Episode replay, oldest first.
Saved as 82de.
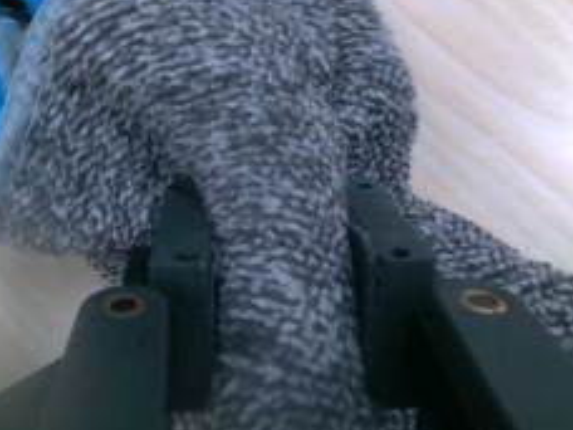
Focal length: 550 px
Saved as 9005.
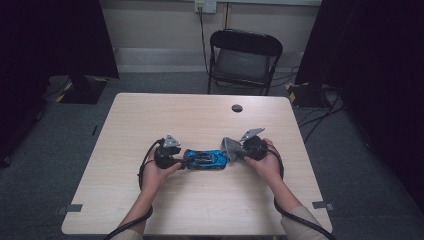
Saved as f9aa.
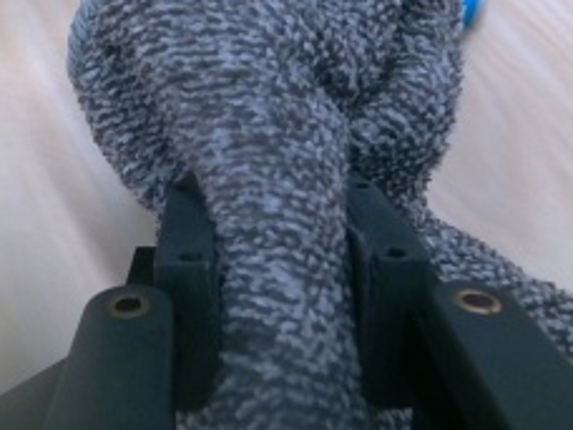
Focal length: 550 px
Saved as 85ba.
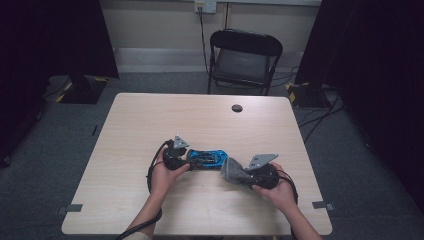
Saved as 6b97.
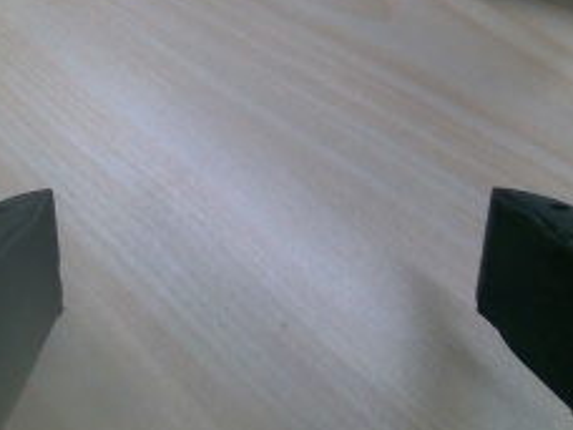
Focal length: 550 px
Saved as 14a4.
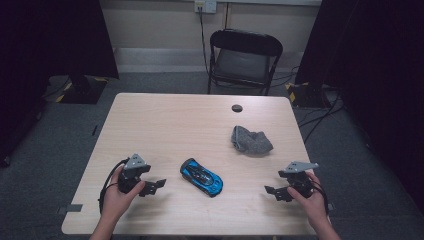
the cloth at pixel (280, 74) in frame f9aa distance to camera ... 8 cm
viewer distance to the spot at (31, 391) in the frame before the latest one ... 11 cm
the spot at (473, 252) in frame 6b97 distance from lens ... 13 cm
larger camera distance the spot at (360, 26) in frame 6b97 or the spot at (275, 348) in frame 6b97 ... the spot at (360, 26) in frame 6b97
